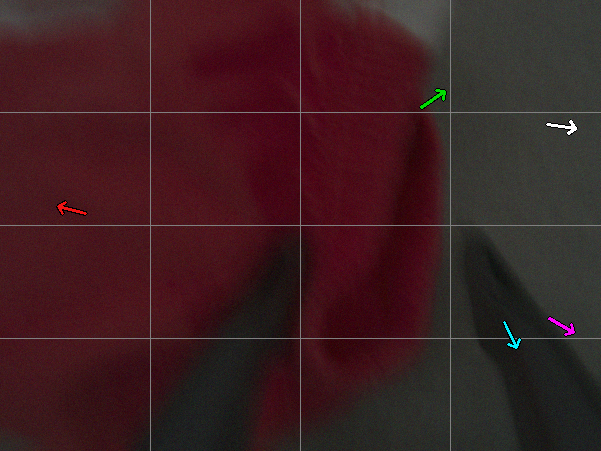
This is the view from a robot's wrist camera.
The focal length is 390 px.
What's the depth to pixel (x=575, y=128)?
4 inches.
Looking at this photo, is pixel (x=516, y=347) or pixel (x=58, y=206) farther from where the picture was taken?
Farther: pixel (x=58, y=206)
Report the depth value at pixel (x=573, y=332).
Pixel (x=573, y=332) sits about 4 inches away.
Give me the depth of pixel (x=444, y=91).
Roughly 5 inches.
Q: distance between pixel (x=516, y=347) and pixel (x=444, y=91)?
Best guess: 3 inches.
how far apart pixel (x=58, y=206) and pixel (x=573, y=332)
~6 inches
